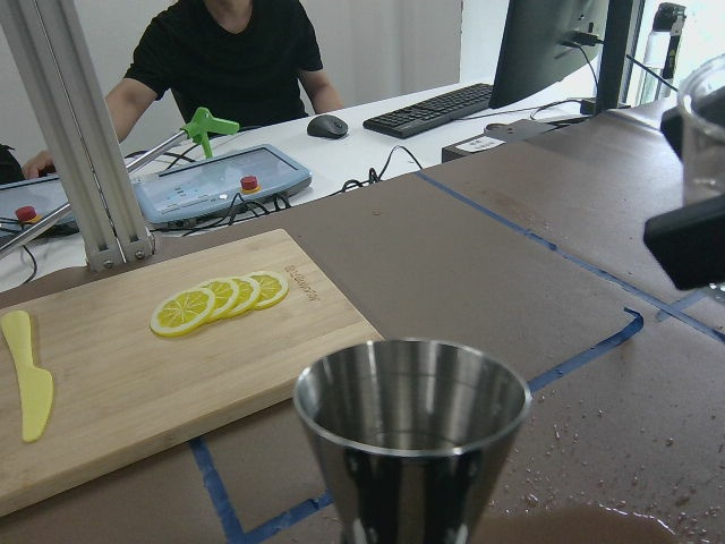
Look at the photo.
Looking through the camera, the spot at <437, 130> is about 1.23 m away.
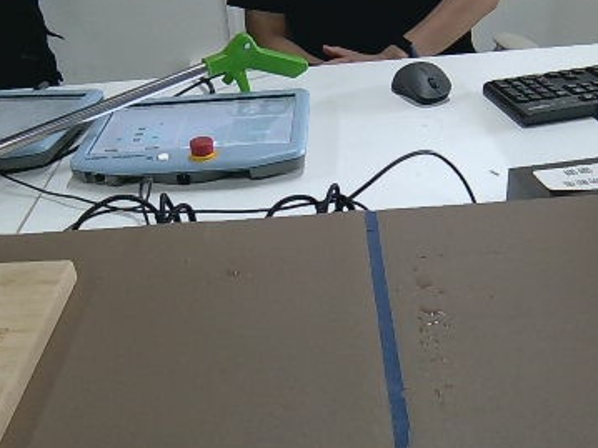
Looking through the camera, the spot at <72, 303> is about 0.56 m away.
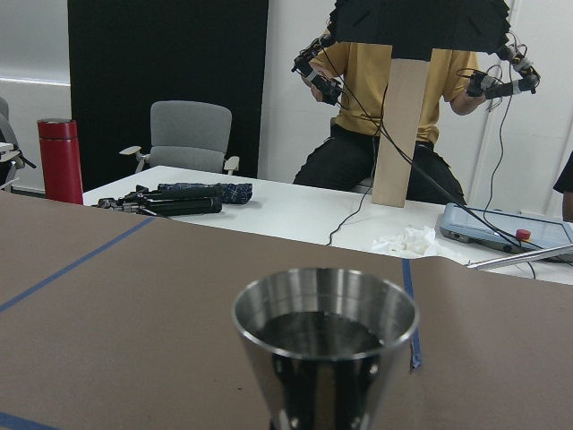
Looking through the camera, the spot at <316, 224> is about 1.02 m away.
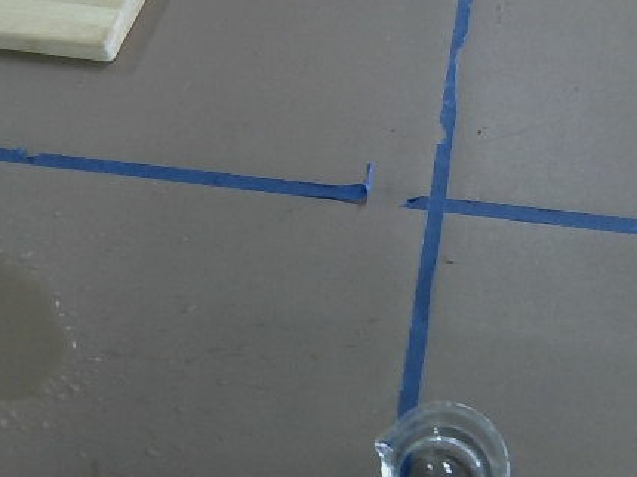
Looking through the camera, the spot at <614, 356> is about 0.35 m away.
